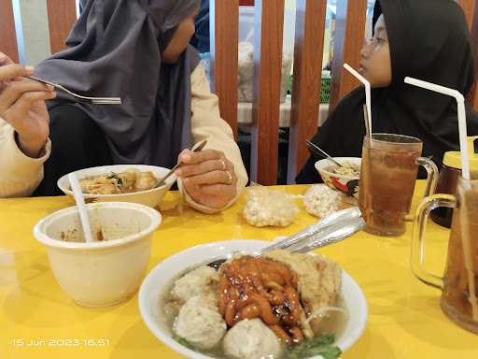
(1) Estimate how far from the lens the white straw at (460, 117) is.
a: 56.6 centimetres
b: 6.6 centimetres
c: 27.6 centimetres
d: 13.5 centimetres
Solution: a
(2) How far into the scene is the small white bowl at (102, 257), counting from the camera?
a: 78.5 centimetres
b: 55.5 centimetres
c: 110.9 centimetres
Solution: b
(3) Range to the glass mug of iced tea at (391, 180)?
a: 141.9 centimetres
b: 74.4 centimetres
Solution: b
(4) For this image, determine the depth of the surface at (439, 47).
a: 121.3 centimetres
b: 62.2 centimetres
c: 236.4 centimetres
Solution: a
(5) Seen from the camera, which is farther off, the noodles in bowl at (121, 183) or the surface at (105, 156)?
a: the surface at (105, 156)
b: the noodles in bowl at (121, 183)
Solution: a
